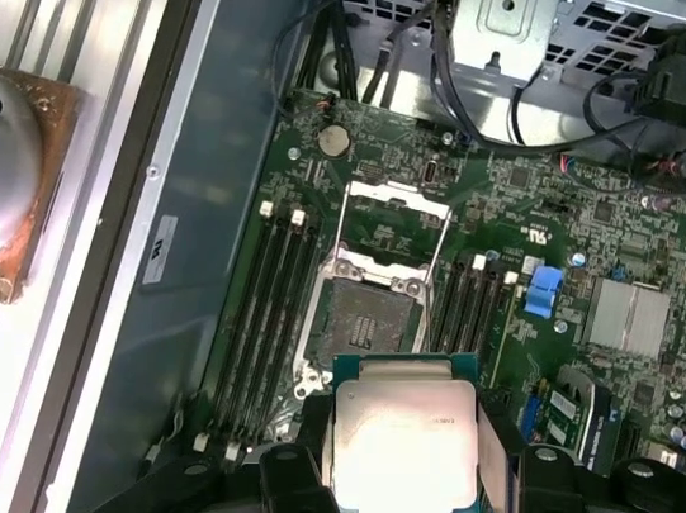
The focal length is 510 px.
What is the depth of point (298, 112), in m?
0.331
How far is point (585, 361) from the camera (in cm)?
31.7
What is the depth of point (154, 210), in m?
0.177
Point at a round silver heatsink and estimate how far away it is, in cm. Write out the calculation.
Location: (5, 127)
Edge pixels: (7, 80), (7, 242)
Span in pixels = 242 − 80 = 162 px
Physical span ≈ 10.9 cm
Distance from the camera = focal length × physical span ÷ span in pixels = 510 × 10.9 ÷ 162 = 34.3 cm
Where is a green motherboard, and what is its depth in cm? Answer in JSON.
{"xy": [468, 257], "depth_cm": 30.8}
